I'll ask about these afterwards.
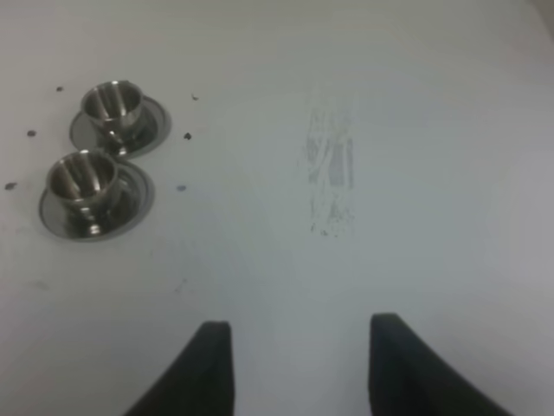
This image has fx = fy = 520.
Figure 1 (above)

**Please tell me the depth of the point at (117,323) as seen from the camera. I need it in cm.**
~39.8 centimeters

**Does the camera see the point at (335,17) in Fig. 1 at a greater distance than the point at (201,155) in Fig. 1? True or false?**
True

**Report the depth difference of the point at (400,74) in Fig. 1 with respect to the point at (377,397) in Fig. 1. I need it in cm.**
~47.0 centimeters

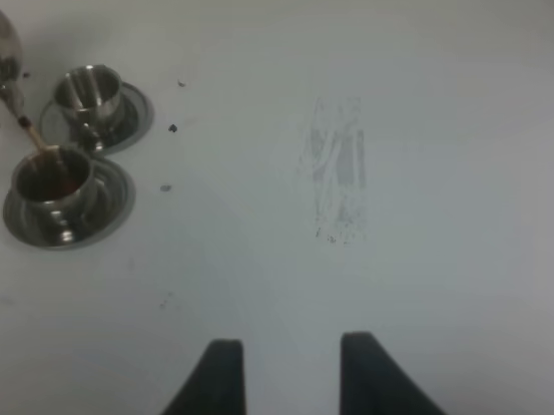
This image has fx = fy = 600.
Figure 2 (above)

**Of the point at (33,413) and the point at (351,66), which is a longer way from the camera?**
The point at (351,66)

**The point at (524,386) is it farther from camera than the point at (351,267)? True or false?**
False

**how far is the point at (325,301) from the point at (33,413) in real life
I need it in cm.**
~19.7 centimeters

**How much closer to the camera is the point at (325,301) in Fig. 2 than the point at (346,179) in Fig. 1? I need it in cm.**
7.3 centimeters

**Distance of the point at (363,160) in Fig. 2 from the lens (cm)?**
~49.9 centimeters

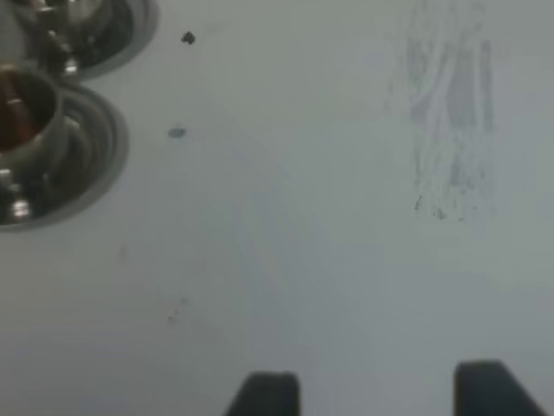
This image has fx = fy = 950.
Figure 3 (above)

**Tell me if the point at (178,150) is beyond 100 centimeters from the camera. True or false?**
False

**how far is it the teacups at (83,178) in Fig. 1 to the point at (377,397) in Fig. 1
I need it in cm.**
~40.2 centimeters

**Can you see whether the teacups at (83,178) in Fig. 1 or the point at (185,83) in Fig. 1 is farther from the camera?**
The point at (185,83) in Fig. 1

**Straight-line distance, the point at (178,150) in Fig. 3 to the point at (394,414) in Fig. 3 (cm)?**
~17.7 centimeters

